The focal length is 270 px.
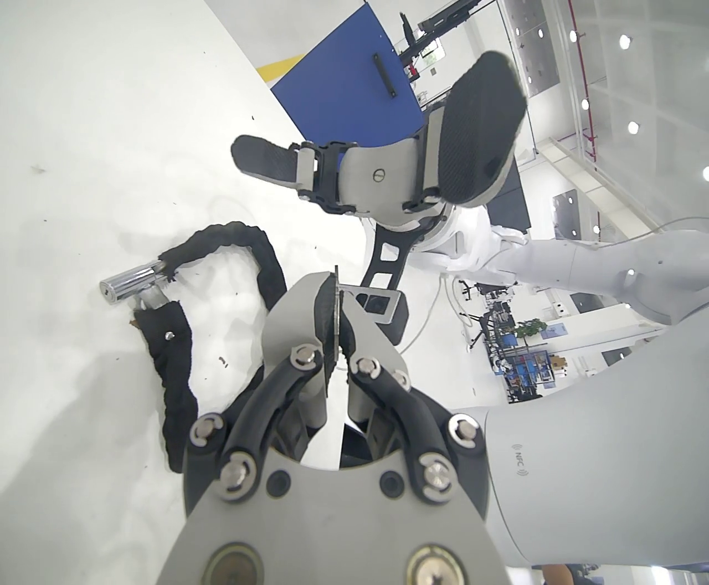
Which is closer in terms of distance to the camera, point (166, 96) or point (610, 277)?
point (166, 96)

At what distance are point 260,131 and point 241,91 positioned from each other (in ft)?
0.233

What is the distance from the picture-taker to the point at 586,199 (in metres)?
5.072

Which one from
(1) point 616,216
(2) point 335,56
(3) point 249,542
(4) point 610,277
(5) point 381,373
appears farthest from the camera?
(1) point 616,216

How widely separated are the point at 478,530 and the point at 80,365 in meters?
0.234

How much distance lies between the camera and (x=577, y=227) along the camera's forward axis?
540.0 cm

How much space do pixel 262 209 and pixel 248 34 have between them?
2.338 meters

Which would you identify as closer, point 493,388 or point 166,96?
point 166,96

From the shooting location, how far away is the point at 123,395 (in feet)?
0.600

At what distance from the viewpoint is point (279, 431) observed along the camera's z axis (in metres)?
0.075

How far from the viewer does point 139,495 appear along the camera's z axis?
0.556 ft

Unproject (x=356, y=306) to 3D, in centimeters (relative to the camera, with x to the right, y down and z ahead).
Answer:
(0.8, 0.4, 12.6)

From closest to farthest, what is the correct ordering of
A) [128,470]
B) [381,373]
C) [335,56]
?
[381,373], [128,470], [335,56]

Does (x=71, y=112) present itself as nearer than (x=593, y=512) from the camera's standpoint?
Yes

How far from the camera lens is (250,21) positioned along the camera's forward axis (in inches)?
74.04

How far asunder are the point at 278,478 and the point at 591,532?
0.427 m

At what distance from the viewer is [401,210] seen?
0.180 meters

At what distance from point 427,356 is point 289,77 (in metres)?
2.771

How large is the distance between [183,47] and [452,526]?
551 mm

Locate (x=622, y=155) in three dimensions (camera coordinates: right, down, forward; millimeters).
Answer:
(5116, -2563, 4315)

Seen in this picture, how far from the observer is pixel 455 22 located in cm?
180.4

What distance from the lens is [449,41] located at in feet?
14.952

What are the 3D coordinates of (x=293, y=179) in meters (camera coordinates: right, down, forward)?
(-0.030, -0.077, 0.173)
